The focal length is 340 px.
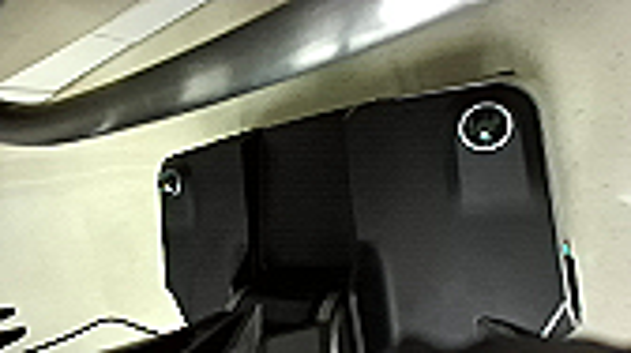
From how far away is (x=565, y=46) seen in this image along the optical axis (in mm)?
557

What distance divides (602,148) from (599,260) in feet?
0.618

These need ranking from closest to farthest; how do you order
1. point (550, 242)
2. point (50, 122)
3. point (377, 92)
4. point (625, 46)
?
point (50, 122), point (550, 242), point (625, 46), point (377, 92)

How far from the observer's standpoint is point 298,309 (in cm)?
42.2

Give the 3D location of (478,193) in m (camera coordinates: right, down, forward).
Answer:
(0.189, 0.020, 0.391)

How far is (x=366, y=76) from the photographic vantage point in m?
0.726

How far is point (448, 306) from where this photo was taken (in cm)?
40.7

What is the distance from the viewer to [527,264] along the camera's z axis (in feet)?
1.213

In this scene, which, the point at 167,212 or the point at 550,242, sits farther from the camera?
the point at 167,212

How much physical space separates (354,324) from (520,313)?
0.612ft

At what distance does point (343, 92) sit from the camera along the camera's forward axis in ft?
2.474

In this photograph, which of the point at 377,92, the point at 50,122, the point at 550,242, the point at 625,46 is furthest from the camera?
the point at 377,92

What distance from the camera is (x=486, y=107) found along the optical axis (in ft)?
1.248

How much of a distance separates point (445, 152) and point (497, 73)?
300 mm

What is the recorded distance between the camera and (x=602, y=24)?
1.744 ft

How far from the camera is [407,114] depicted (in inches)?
16.92

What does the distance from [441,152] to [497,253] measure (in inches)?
5.17

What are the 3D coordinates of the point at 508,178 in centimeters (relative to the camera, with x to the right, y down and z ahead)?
(21.4, 0.2, 37.5)

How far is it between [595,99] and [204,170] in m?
0.665

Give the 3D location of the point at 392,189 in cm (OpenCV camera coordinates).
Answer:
(10.0, 1.7, 43.8)

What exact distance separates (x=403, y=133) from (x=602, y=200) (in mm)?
392

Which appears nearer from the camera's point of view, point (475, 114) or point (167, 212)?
point (475, 114)

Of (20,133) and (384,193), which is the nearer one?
(20,133)
